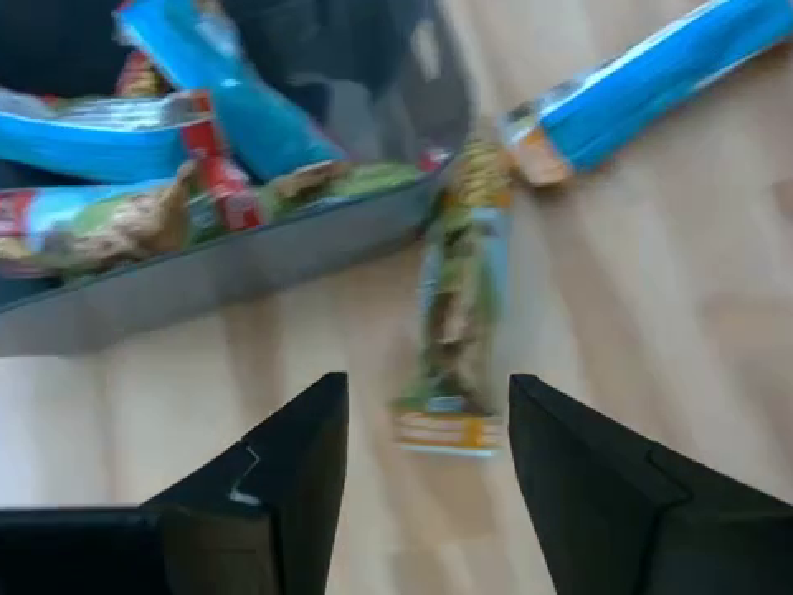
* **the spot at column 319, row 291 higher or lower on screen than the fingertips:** higher
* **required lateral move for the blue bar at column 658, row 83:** right
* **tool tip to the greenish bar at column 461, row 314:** 77 millimeters
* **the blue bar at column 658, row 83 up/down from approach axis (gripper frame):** up 65 millimeters
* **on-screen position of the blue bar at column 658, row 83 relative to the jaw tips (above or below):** above
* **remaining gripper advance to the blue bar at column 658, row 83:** 116 millimeters
